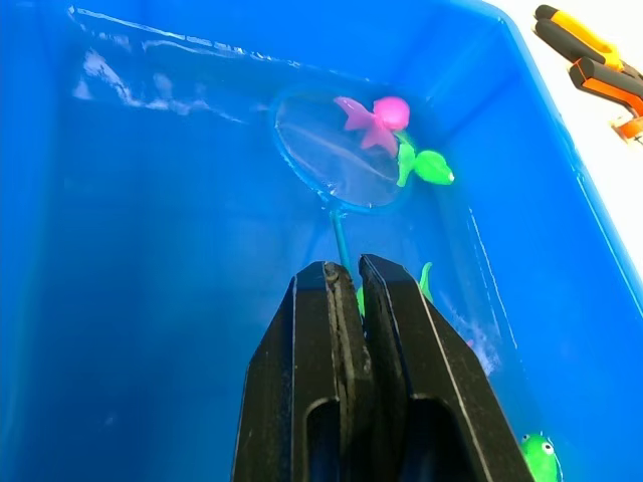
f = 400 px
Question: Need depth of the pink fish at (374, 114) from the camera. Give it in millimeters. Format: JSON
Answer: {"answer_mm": 219}

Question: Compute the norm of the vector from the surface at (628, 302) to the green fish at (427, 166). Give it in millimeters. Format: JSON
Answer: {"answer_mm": 108}

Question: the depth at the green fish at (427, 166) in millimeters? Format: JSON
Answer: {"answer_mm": 214}

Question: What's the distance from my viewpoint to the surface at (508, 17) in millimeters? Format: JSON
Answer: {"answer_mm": 203}

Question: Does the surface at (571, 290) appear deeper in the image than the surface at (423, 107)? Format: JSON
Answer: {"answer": false}

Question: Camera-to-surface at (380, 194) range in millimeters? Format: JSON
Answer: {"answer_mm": 195}

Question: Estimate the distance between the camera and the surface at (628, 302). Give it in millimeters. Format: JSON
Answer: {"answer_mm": 152}

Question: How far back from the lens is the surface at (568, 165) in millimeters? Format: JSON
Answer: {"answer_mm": 175}

